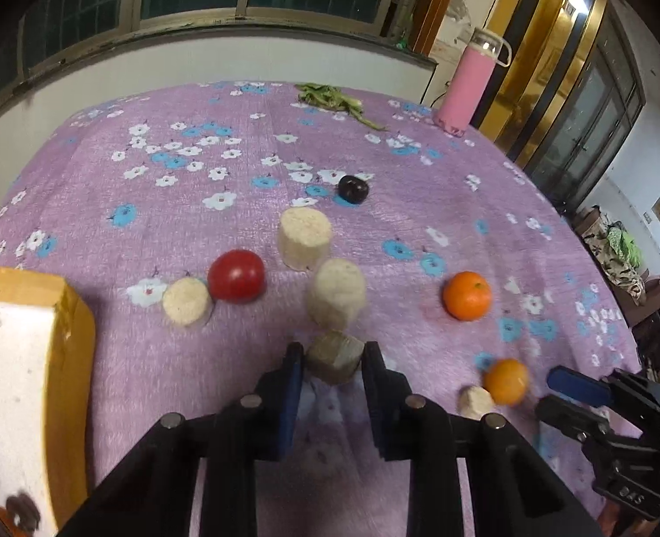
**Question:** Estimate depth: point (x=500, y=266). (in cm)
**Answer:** About 22 cm.

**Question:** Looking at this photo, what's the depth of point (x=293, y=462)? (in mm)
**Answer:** About 103 mm.

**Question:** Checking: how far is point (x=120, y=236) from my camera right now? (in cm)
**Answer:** About 16 cm.

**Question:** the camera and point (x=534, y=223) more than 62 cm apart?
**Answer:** No.

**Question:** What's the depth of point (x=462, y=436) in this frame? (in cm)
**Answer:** About 6 cm.

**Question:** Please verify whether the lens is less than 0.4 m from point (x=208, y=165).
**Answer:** Yes.

